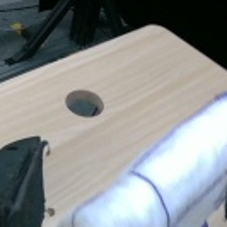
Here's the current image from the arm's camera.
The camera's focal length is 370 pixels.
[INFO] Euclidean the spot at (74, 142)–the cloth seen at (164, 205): 27.6 centimeters
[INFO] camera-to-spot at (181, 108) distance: 50.8 centimeters
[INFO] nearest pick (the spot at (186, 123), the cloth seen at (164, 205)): the cloth seen at (164, 205)
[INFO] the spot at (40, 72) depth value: 49.3 centimeters
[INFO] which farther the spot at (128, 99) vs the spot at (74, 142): the spot at (128, 99)
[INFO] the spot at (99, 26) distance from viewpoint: 160.4 centimeters
